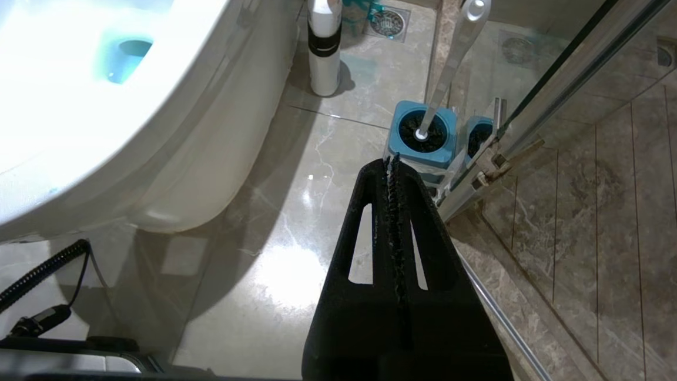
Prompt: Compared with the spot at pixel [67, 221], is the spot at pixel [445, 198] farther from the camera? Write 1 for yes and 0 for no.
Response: 1

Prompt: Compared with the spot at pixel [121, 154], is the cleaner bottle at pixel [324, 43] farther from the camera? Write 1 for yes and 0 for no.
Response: 1

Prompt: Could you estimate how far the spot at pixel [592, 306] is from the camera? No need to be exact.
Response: 66 cm

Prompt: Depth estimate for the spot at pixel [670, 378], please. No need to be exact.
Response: 62 cm

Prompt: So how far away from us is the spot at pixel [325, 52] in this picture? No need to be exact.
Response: 69 cm

